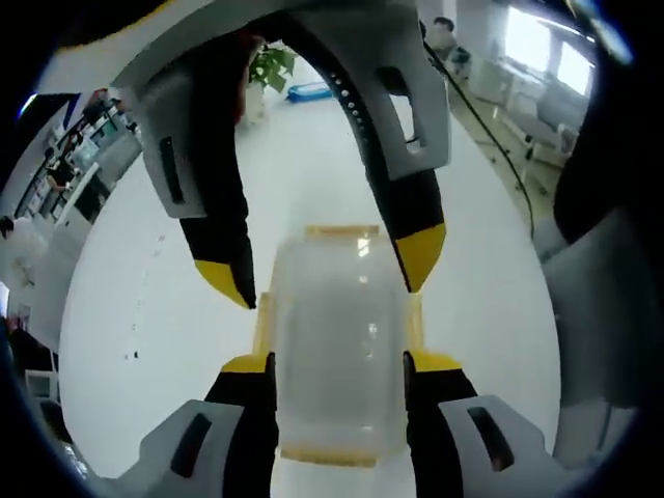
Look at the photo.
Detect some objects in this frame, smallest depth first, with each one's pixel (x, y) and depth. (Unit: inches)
clear plastic container: [339, 316], 8.5 in
blue plastic object: [315, 90], 19.8 in

